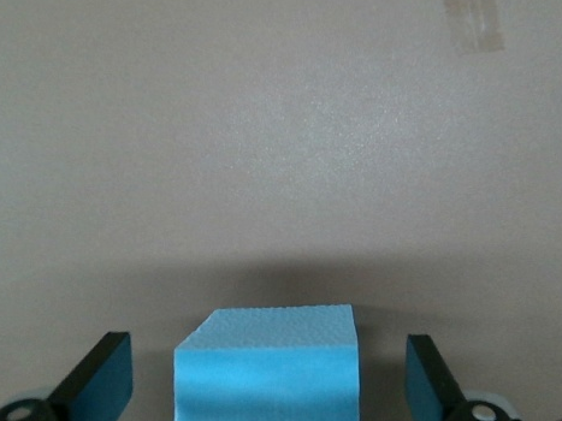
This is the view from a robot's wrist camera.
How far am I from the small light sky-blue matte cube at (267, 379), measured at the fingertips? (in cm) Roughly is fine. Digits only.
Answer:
3
